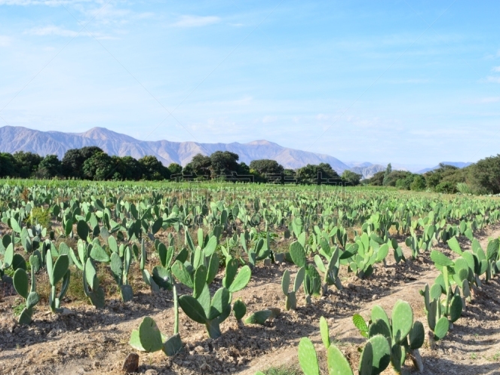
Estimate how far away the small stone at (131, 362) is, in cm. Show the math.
Opposite edges: (130, 352), (130, 373)
Actual size ≈ 12.0 cm
Size in pixels = 373 - 352 = 21 px
Focal length ≈ 490 px
Depth = focal length × actual size / size in pixels = 490 × 12.0 / 21 = 280.0 cm
